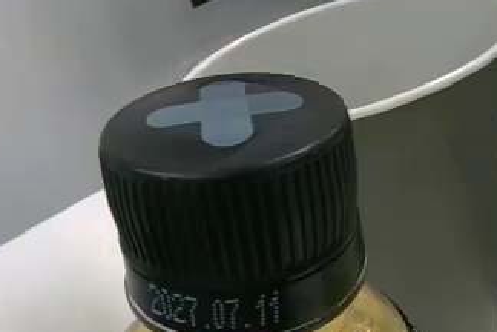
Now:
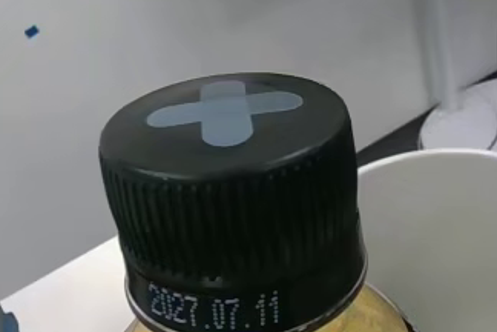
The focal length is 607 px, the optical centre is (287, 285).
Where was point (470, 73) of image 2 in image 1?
hidden
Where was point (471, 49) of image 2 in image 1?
hidden
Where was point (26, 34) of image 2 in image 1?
out of view
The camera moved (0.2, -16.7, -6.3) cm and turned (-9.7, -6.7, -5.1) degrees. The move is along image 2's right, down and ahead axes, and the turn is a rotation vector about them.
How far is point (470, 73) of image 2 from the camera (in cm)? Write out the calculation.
In image 1: hidden, so can't triangulate
Depth by eye ≈ 219.9 cm
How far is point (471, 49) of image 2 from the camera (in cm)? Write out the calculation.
In image 1: hidden, so can't triangulate
Depth by eye ≈ 214.2 cm
